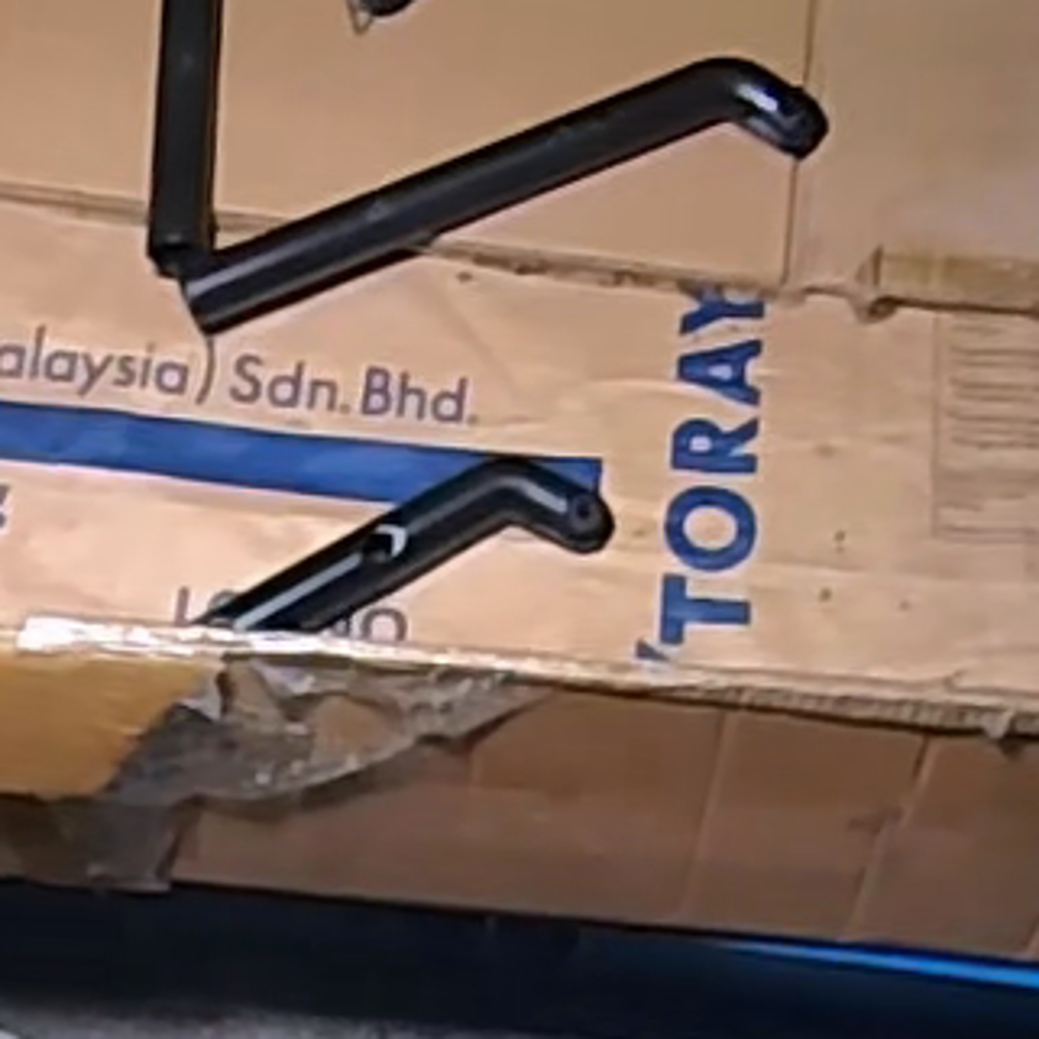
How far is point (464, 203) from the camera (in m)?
0.716
